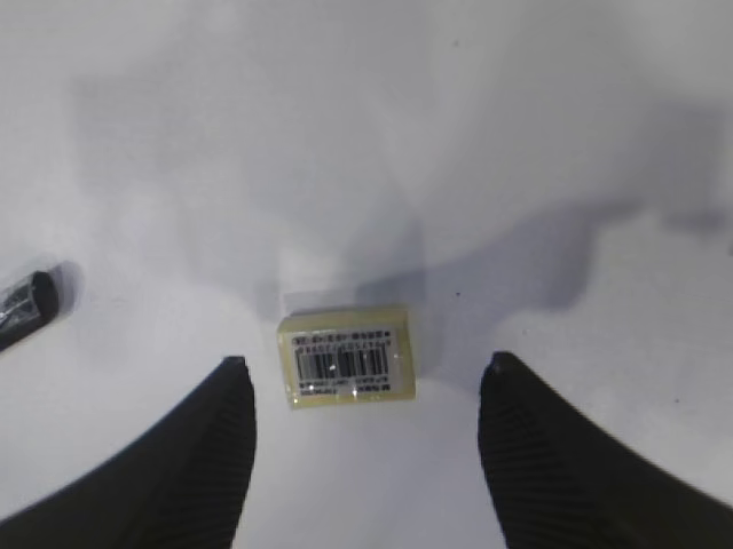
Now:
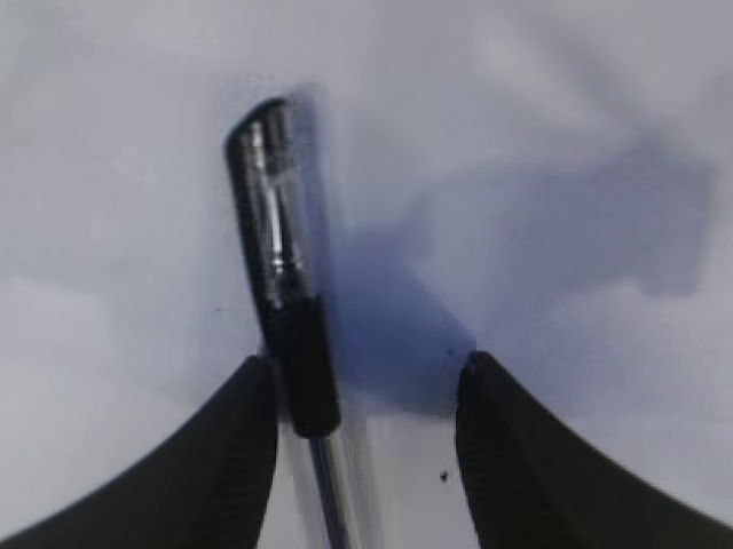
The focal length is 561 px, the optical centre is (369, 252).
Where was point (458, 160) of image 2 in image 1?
out of view
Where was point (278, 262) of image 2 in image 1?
out of view
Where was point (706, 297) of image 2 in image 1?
out of view
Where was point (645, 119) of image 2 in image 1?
out of view
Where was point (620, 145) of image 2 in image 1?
out of view
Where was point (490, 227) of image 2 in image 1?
out of view
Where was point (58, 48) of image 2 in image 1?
[331, 473]
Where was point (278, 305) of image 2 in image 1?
out of view
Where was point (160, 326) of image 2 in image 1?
out of view
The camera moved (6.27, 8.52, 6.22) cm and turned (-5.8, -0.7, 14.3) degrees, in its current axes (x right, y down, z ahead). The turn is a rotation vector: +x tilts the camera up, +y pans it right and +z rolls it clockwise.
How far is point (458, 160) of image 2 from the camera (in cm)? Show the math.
Same point in image 1: out of view, so can't triangulate
Estimated depth ≈ 11.0 cm
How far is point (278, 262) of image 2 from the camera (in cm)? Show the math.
Same point in image 1: out of view, so can't triangulate
Estimated depth ≈ 11.5 cm
